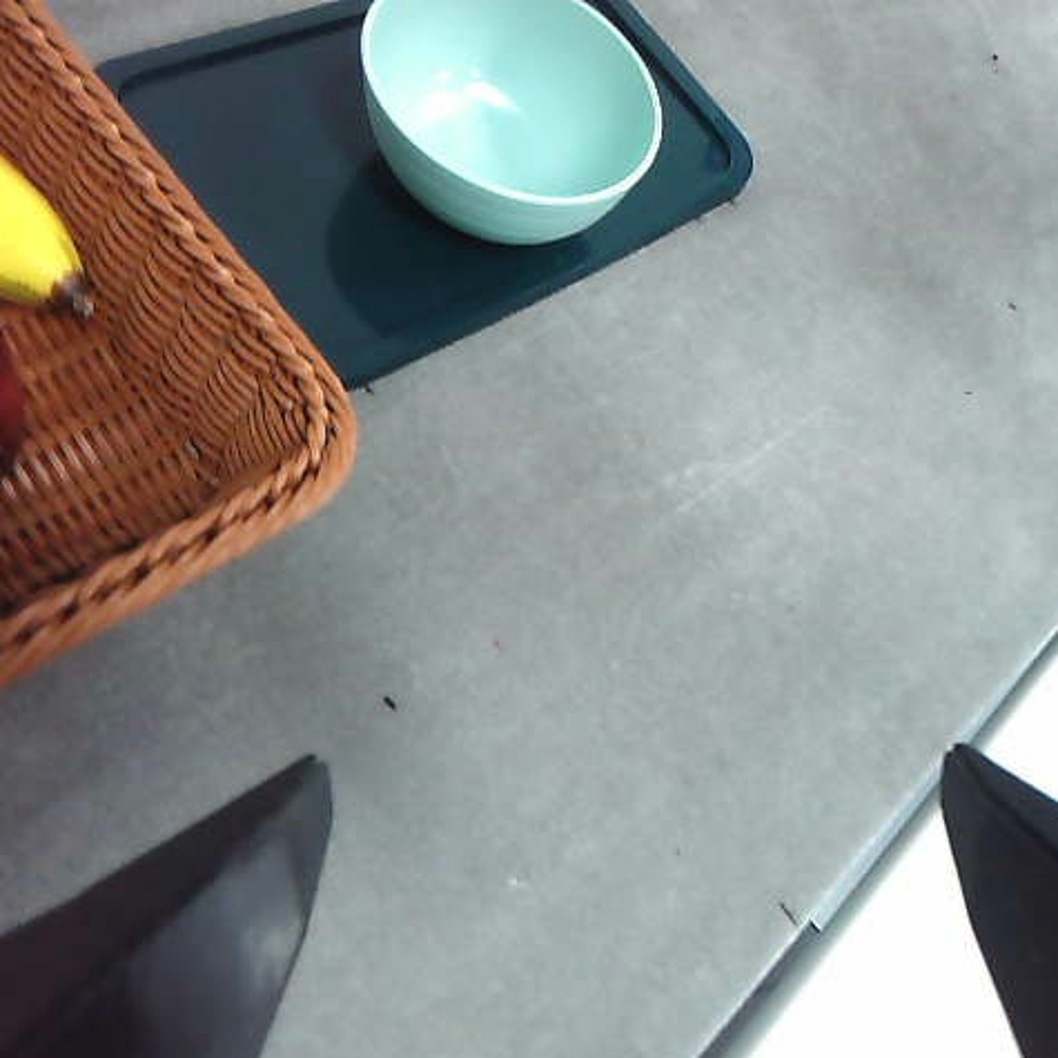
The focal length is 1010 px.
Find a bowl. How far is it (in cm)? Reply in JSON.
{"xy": [517, 116], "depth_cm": 45.9}
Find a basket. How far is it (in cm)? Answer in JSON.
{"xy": [190, 422], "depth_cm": 34.1}
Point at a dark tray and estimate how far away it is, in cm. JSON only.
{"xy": [255, 110], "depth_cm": 41.8}
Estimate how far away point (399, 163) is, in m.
0.400
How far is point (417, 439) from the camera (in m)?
0.387
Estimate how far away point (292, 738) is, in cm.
32.8
